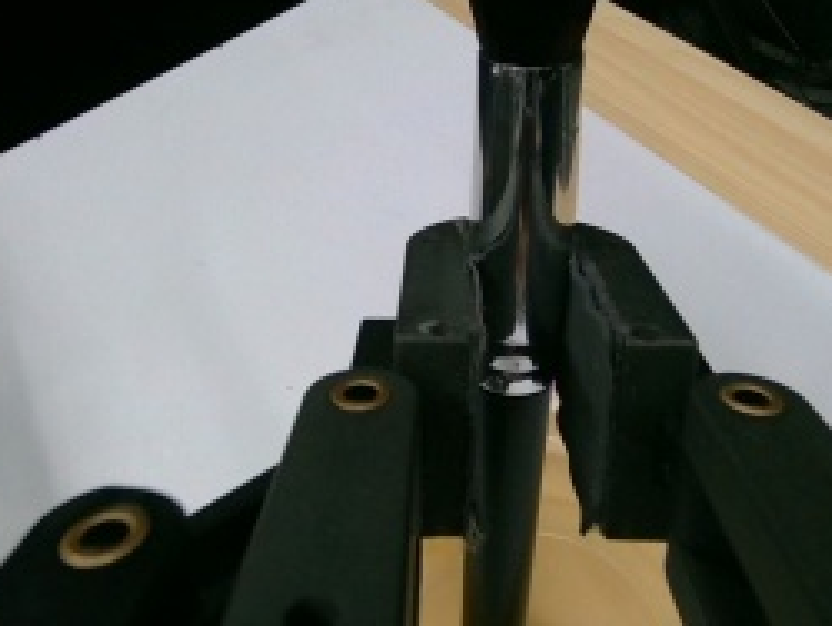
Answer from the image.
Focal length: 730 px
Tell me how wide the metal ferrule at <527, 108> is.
0.012 meters
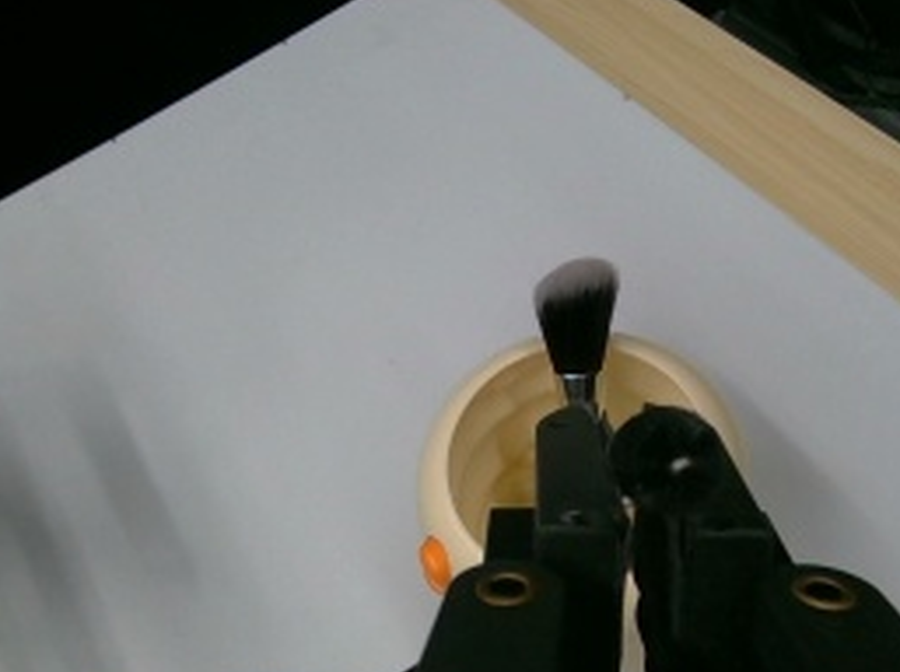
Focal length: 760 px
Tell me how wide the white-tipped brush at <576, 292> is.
0.020 meters
